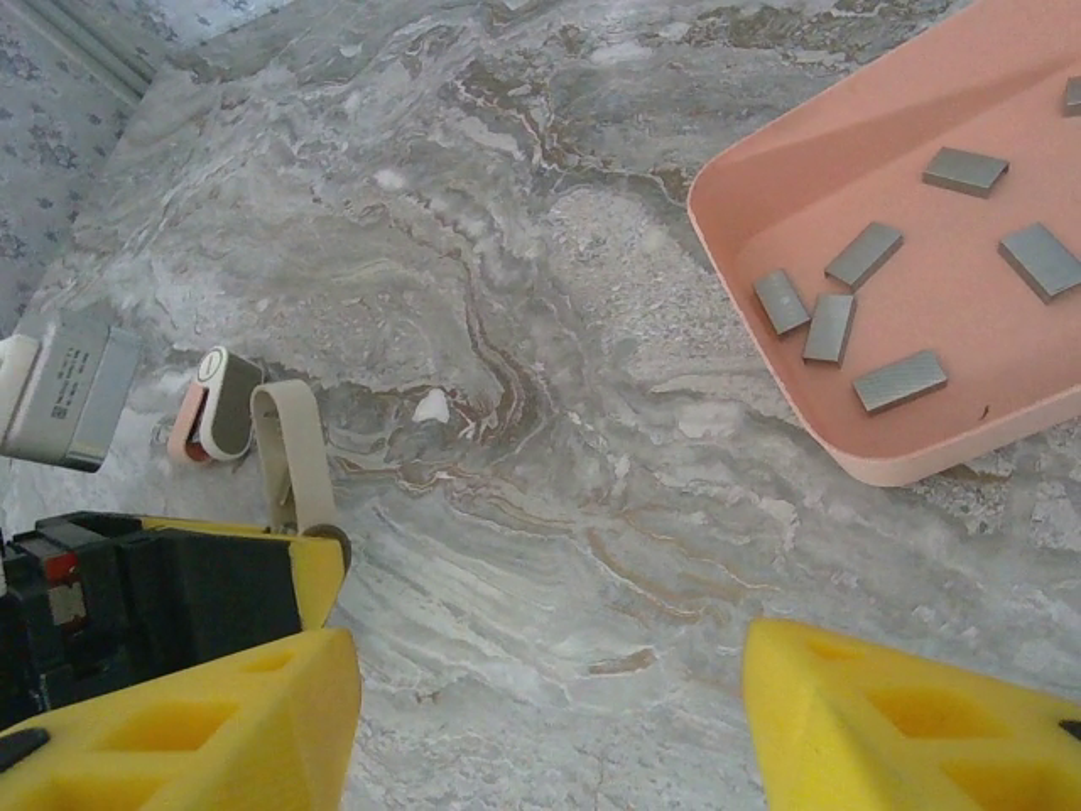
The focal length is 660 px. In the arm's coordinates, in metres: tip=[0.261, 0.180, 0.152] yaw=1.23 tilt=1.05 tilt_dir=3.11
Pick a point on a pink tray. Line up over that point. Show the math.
Pink tray: pixel (977, 85)
Spot straight below the gripper: (764, 722)
Gap right in the image ~ 0.118 m
Gap up in the image ~ 0.198 m
Image right, in the arm's axes = (cos(yaw), sin(yaw)) = (cos(1.23), sin(1.23)) = (0.334, 0.942)
Image up, in the arm's axes = (-sin(yaw), cos(yaw)) = (-0.942, 0.334)
Move = gap right * image right + gap up * image up = 0.118 * (0.334, 0.942) + 0.198 * (-0.942, 0.334) = (-0.147, 0.177) m
Target = tip + move = (0.261, 0.180) + (-0.147, 0.177) = (0.114, 0.357) m
Distance to move = sqrt((-0.147)**2 + 0.177**2) = 0.230 m
Lined up before moving (within 0.02 m)? 0.230 >= 0.02, so no
